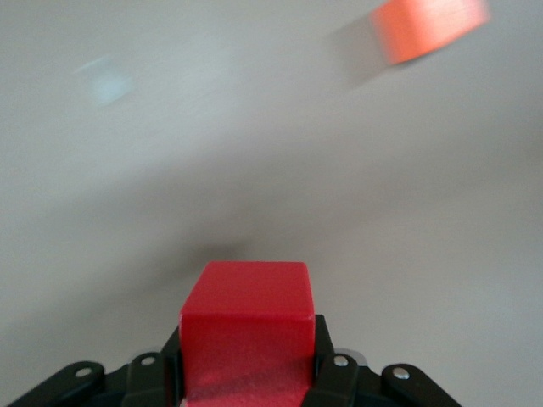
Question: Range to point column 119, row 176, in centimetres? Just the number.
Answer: 25.6

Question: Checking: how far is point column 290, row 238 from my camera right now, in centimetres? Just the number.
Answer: 29.9

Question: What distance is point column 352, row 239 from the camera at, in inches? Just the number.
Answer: 12.4

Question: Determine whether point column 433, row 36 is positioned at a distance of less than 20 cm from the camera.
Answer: no

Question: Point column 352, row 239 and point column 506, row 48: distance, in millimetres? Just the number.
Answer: 236

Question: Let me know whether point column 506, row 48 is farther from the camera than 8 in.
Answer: yes

